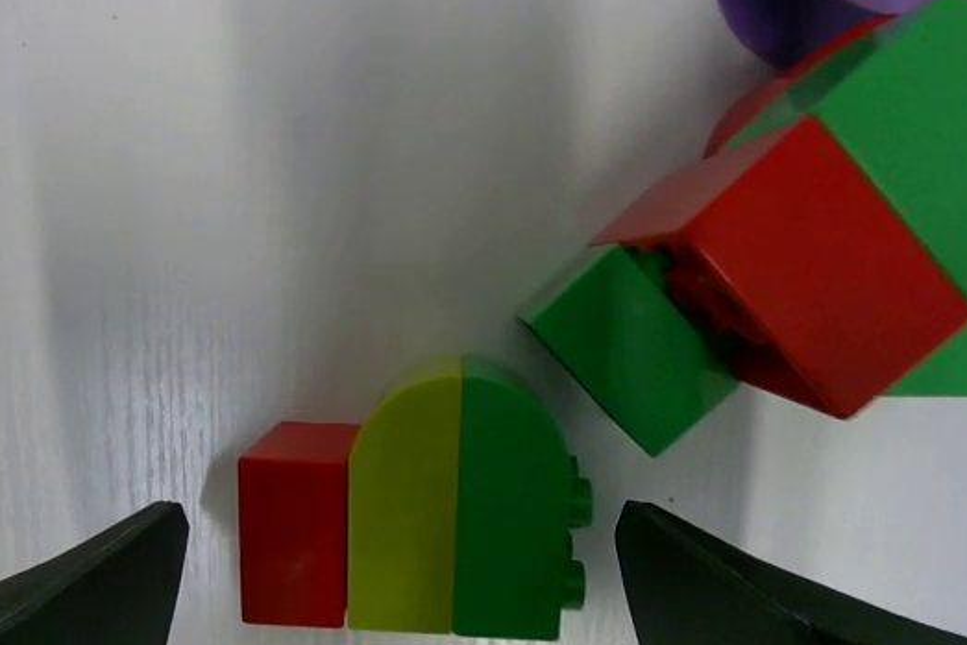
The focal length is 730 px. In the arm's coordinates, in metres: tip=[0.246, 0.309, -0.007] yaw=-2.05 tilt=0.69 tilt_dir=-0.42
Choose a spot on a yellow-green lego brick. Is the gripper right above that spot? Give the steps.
Yellow-green lego brick: pixel (405, 453)
Spot straight below the gripper: (399, 522)
Error right in the image ~ 0.002 m
Error up in the image ~ 0.019 m
Image right, in the arm's axes = (cos(yaw), sin(yaw)) = (cos(-2.05), sin(-2.05)) = (-0.461, -0.887)
Image up, in the arm's axes = (-sin(yaw), cos(yaw)) = (0.887, -0.461)
Move = error right * image right + error up * image up = 0.002 * (-0.461, -0.887) + 0.019 * (0.887, -0.461) = (0.016, -0.011) m
New position = tip + move = (0.246, 0.309) + (0.016, -0.011) = (0.262, 0.298) m
Distance to move = sqrt(0.016**2 + (-0.011)**2) = 0.019 m
Lined up (within 0.02 m)? 0.019 < 0.02, so yes
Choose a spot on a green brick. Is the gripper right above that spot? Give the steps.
Green brick: pixel (607, 320)
Spot straight below the gripper: (399, 522)
Error right in the image ~ 0.035 m
Error up in the image ~ 0.042 m
Image right, in the arm's axes = (cos(yaw), sin(yaw)) = (cos(-2.05), sin(-2.05)) = (-0.461, -0.887)
Image up, in the arm's axes = (-sin(yaw), cos(yaw)) = (0.887, -0.461)
Move = error right * image right + error up * image up = 0.035 * (-0.461, -0.887) + 0.042 * (0.887, -0.461) = (0.021, -0.050) m
New position = tip + move = (0.246, 0.309) + (0.021, -0.050) = (0.267, 0.259) m
Distance to move = sqrt(0.021**2 + (-0.050)**2) = 0.054 m
Lined up (within 0.02 m)? 0.054 >= 0.02, so no
